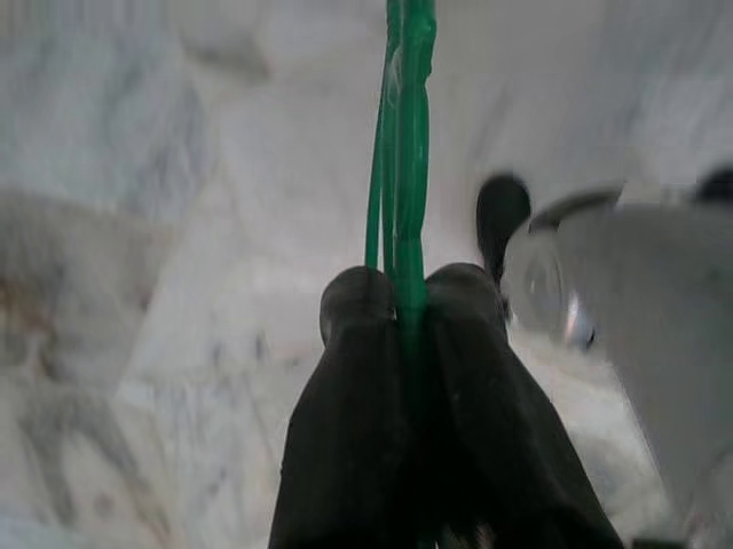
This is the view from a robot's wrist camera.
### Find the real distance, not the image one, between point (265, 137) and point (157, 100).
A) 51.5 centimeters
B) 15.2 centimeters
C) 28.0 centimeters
B

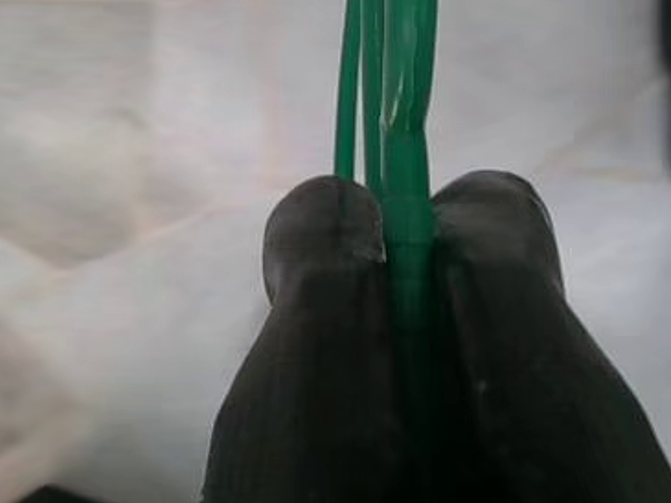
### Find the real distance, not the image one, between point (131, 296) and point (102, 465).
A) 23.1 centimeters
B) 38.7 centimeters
A

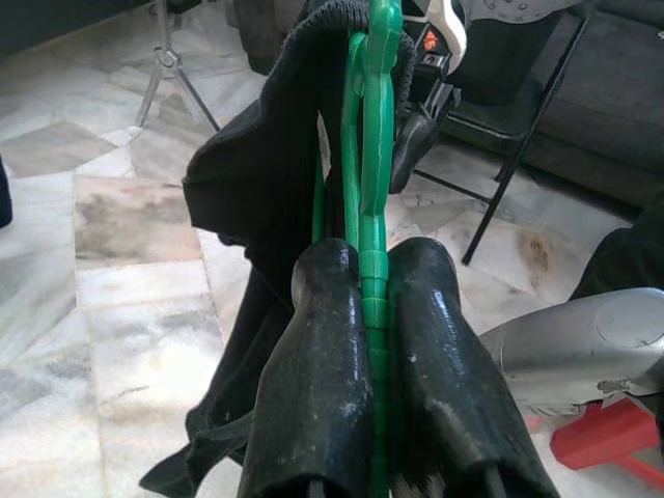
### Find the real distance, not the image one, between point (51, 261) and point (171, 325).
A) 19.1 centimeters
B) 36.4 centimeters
B

